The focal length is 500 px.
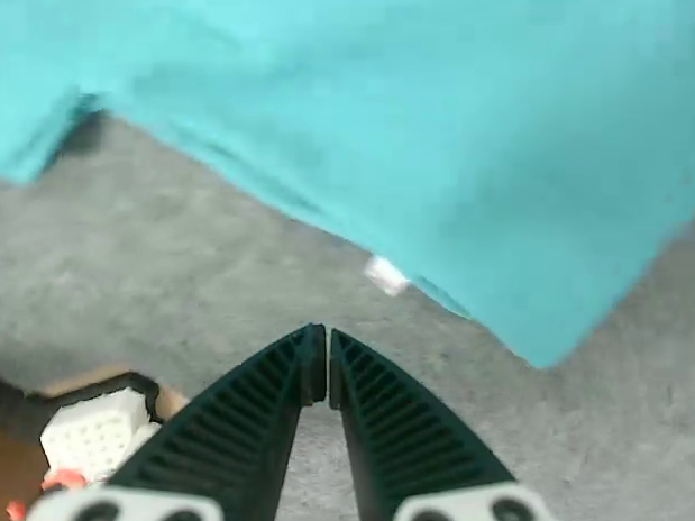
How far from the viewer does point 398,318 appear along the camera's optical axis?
21.2 cm

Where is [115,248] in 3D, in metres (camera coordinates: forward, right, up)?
(0.211, -0.095, 0.005)

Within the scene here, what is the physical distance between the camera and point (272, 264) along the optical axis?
20.6 centimetres

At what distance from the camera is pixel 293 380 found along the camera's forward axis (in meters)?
0.113

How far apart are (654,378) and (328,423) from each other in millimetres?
148

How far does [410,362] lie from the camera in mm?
224

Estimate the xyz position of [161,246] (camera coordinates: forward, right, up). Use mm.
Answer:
(207, -75, 6)

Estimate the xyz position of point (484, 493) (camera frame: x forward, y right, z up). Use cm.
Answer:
(7.5, 2.0, -3.5)

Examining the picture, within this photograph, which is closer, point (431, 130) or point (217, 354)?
point (431, 130)

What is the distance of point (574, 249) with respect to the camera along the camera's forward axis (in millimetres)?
184

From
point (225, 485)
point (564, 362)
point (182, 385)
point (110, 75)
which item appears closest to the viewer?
point (225, 485)

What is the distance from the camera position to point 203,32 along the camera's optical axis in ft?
0.529

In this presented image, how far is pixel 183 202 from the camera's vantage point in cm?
19.5

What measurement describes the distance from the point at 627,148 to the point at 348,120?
0.092 meters

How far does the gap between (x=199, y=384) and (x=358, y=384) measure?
15.9 centimetres

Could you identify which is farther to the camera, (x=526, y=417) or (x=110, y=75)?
(x=526, y=417)

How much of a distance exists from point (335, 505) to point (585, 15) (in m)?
0.264

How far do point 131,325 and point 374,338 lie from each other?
0.360ft

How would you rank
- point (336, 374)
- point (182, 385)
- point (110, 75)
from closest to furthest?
point (336, 374)
point (110, 75)
point (182, 385)

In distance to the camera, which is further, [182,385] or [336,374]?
[182,385]

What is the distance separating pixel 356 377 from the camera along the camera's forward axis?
0.377 feet

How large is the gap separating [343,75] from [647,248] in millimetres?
124

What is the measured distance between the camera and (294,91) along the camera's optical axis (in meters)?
0.168
